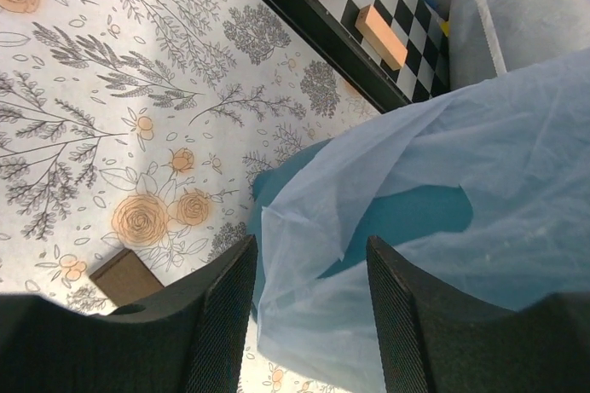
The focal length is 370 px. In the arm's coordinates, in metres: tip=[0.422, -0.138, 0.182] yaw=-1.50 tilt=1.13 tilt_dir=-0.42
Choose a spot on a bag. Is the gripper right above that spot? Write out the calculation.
Bag: pixel (551, 139)
Spot straight below the gripper: (150, 225)
Gap right in the image ~ 0.057 m
Gap up in the image ~ 0.038 m
Image right, in the arm's axes = (cos(yaw), sin(yaw)) = (cos(-1.50), sin(-1.50)) = (0.071, -0.997)
Image up, in the arm's axes = (-sin(yaw), cos(yaw)) = (0.997, 0.071)
Move = gap right * image right + gap up * image up = 0.057 * (0.071, -0.997) + 0.038 * (0.997, 0.071) = (0.042, -0.054) m
New position = tip + move = (0.422, -0.138) + (0.042, -0.054) = (0.464, -0.192) m
Length of the move = sqrt(0.042**2 + (-0.054)**2) = 0.068 m
Lined up (within 0.02 m)? 0.068 >= 0.02, so no
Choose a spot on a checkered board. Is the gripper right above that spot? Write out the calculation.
Checkered board: pixel (420, 79)
Spot straight below the gripper: (150, 225)
Gap right in the image ~ 0.319 m
Gap up in the image ~ 0.180 m
Image right, in the arm's axes = (cos(yaw), sin(yaw)) = (cos(-1.50), sin(-1.50)) = (0.071, -0.997)
Image up, in the arm's axes = (-sin(yaw), cos(yaw)) = (0.997, 0.071)
Move = gap right * image right + gap up * image up = 0.319 * (0.071, -0.997) + 0.180 * (0.997, 0.071) = (0.202, -0.305) m
New position = tip + move = (0.422, -0.138) + (0.202, -0.305) = (0.624, -0.443) m
Length of the move = sqrt(0.202**2 + (-0.305)**2) = 0.366 m
Lined up (within 0.02 m)? 0.366 >= 0.02, so no
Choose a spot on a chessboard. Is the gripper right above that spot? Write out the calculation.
Chessboard: pixel (320, 13)
Spot straight below the gripper: (150, 225)
Gap right in the image ~ 0.136 m
Gap up in the image ~ 0.199 m
Image right, in the arm's axes = (cos(yaw), sin(yaw)) = (cos(-1.50), sin(-1.50)) = (0.071, -0.997)
Image up, in the arm's axes = (-sin(yaw), cos(yaw)) = (0.997, 0.071)
Move = gap right * image right + gap up * image up = 0.136 * (0.071, -0.997) + 0.199 * (0.997, 0.071) = (0.208, -0.121) m
New position = tip + move = (0.422, -0.138) + (0.208, -0.121) = (0.630, -0.259) m
Length of the move = sqrt(0.208**2 + (-0.121)**2) = 0.241 m
Lined up (within 0.02 m)? 0.241 >= 0.02, so no
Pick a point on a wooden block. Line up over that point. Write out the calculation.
Wooden block: pixel (373, 26)
Spot straight below the gripper: (150, 225)
Gap right in the image ~ 0.200 m
Gap up in the image ~ 0.203 m
Image right, in the arm's axes = (cos(yaw), sin(yaw)) = (cos(-1.50), sin(-1.50)) = (0.071, -0.997)
Image up, in the arm's axes = (-sin(yaw), cos(yaw)) = (0.997, 0.071)
Move = gap right * image right + gap up * image up = 0.200 * (0.071, -0.997) + 0.203 * (0.997, 0.071) = (0.217, -0.185) m
New position = tip + move = (0.422, -0.138) + (0.217, -0.185) = (0.639, -0.323) m
Length of the move = sqrt(0.217**2 + (-0.185)**2) = 0.285 m
Lined up already (within 0.02 m)? 0.285 >= 0.02, so no
